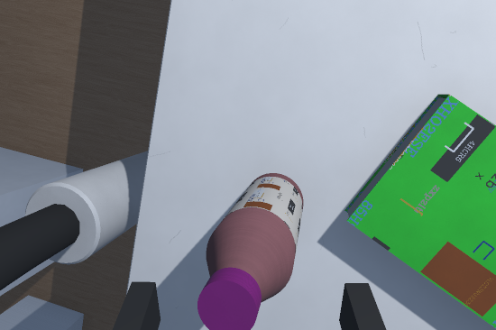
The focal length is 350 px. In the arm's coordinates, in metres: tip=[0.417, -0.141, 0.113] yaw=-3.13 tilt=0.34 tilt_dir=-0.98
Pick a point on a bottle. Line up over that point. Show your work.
Bottle: at (251, 254)
Where the gripper would land: (271, 237)
Error right in the picture ≈ -0.009 m
Error up in the picture ≈ -0.003 m
Picture right, in the arm's axes = (cos(yaw), sin(yaw)) = (cos(-3.13), sin(-3.13)) = (-1.000, -0.012)
Picture up, in the arm's axes = (-sin(yaw), cos(yaw)) = (0.012, -1.000)
Move = error right · picture right + error up · picture up = -0.009 · (-1.000, -0.012) + (-0.003) · (0.012, -1.000) = (0.009, 0.003) m
New position = tip + move = (0.417, -0.141) + (0.009, 0.003) = (0.426, -0.138) m
Distance to move = √(0.009² + 0.003²) = 0.009 m
Lined up before the move (within 0.02 m)? 0.009 < 0.02, so yes
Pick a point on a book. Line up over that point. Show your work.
Book: at (464, 215)
Where the gripper would land: (271, 237)
Error right in the picture ≈ 0.144 m
Error up in the picture ≈ -0.013 m (as if seen from straight overhead; perspective puts the point's pixel above the landing spot)
Picture right, in the arm's axes = (cos(yaw), sin(yaw)) = (cos(-3.13), sin(-3.13)) = (-1.000, -0.012)
Picture up, in the arm's axes = (-sin(yaw), cos(yaw)) = (0.012, -1.000)
Move = error right · picture right + error up · picture up = 0.144 · (-1.000, -0.012) + (-0.013) · (0.012, -1.000) = (-0.144, 0.011) m
New position = tip + move = (0.417, -0.141) + (-0.144, 0.011) = (0.273, -0.130) m
Distance to move = √((-0.144)² + 0.011²) = 0.144 m
Lined up before the move (within 0.02 m)? 0.144 ≥ 0.02, so no
